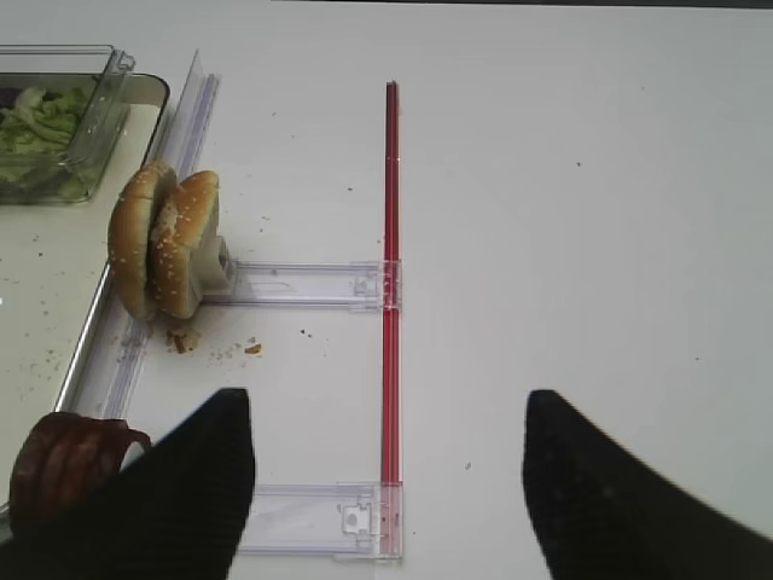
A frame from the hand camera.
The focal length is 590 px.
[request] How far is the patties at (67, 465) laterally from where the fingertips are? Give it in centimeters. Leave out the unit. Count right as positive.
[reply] -14.2
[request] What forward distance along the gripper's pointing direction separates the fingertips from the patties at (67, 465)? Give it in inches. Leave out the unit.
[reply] 4.5
